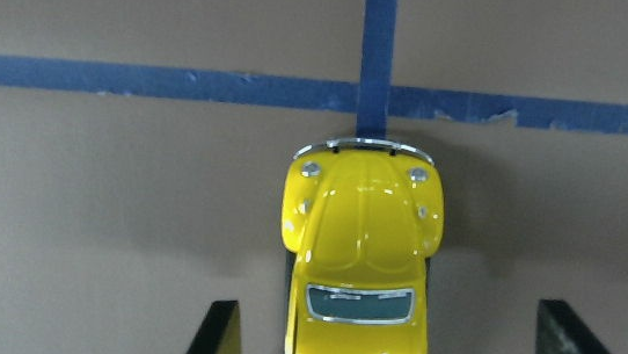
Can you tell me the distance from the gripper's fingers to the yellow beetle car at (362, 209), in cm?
3.7
